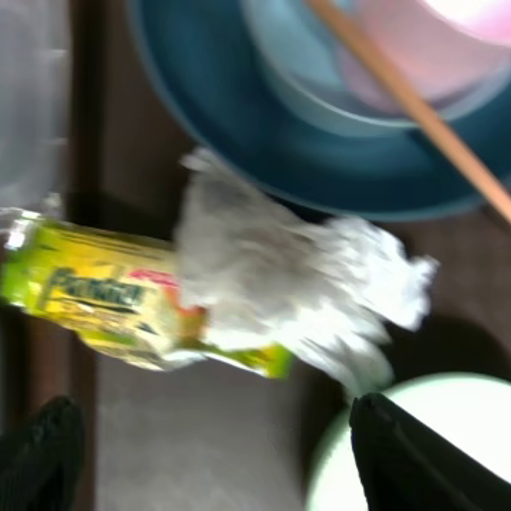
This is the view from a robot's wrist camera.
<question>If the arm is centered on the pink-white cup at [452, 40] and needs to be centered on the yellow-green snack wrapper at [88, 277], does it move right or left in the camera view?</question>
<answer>Left.</answer>
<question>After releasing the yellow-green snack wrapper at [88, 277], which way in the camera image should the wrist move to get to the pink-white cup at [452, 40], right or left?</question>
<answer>Right.</answer>
